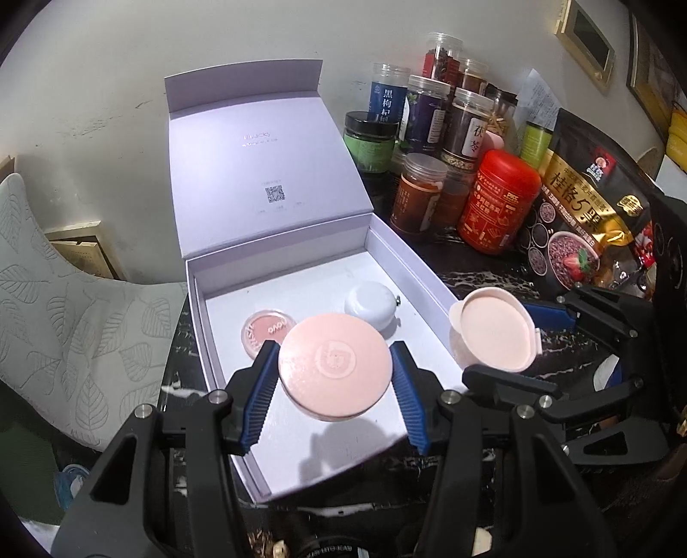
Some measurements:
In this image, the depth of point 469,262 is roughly 37 centimetres.
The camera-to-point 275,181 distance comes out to 28 centimetres.
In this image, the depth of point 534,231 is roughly 34 centimetres.
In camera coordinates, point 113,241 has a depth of 55 centimetres.
